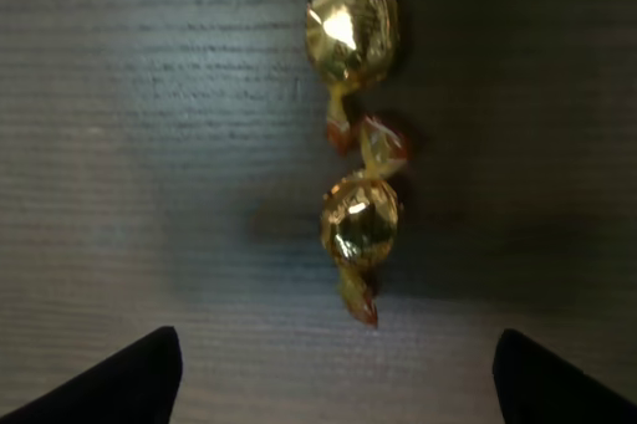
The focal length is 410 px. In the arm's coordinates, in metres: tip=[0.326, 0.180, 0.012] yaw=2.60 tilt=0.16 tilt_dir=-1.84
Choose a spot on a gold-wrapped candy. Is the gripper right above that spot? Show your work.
Gold-wrapped candy: pixel (351, 9)
Spot straight below the gripper: (347, 289)
Gap right in the picture ≈ -0.002 m
Gap up in the picture ≈ 0.073 m
Picture right, in the arm's axes = (cos(yaw), sin(yaw)) = (cos(2.60), sin(2.60)) = (-0.857, 0.516)
Picture up, in the arm's axes = (-sin(yaw), cos(yaw)) = (-0.516, -0.857)
Move = gap right × picture right + gap up × picture up = -0.002 × (-0.857, 0.516) + 0.073 × (-0.516, -0.857) = (-0.036, -0.064) m
Goal = tip + move = (0.326, 0.180) + (-0.036, -0.064) = (0.290, 0.116) m
Distance to move = √((-0.036)² + (-0.064)²) = 0.073 m
Lined up (within 0.02 m)? 0.073 ≥ 0.02, so no
